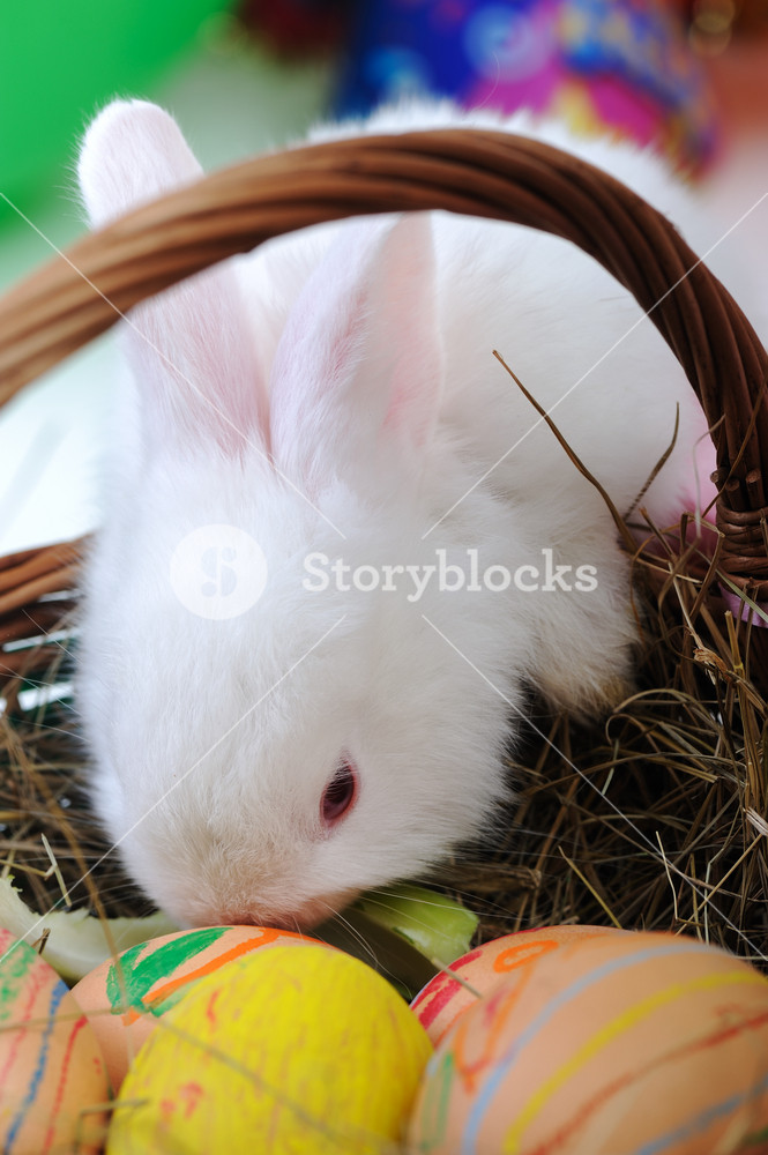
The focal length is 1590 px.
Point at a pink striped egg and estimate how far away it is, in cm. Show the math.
Pixel: (490, 971)
Opposite edges: (416, 1013), (612, 928)
Size in pixels = sqrt((612 - 416)^2 + (1013 - 928)^2) = 214 px
True size ≈ 4.0 cm
Distance = focal length * true size / size in pixels = 1590 * 4.0 / 214 = 29.7 cm
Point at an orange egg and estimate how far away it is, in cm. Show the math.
Pixel: (159, 982)
Opposite edges: (92, 1026), (289, 931)
Size in pixels = sqrt((289 - 92)^2 + (1026 - 931)^2) = 219 px
True size ≈ 4.1 cm
Distance = focal length * true size / size in pixels = 1590 * 4.1 / 219 = 29.8 cm
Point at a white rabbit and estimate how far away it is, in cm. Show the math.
Pixel: (379, 494)
Opposite edges: (217, 922), (506, 125)
Size in pixels = sqrt((506 - 217)^2 + (922 - 125)^2) = 848 px
True size ≈ 18.1 cm
Distance = focal length * true size / size in pixels = 1590 * 18.1 / 848 = 33.9 cm
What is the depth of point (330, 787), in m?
0.326
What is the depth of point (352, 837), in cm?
32.9
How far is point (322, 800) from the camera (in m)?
0.323
